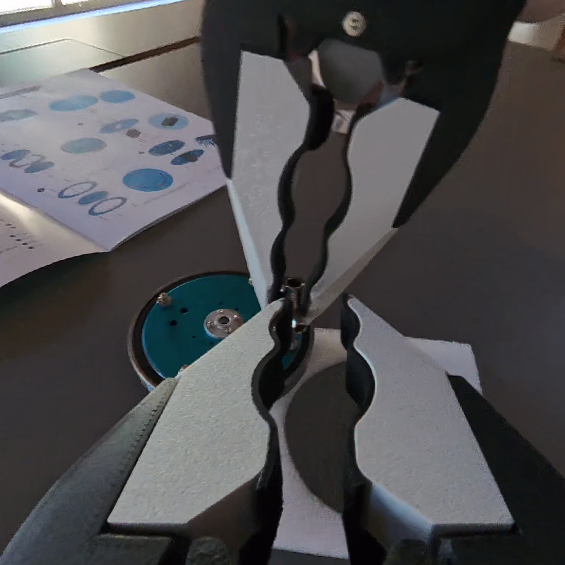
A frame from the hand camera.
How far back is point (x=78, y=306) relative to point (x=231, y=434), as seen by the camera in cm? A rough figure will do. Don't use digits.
Seventeen centimetres

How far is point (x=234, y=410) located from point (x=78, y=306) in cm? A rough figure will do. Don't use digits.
Twenty centimetres

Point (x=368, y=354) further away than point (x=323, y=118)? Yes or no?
No

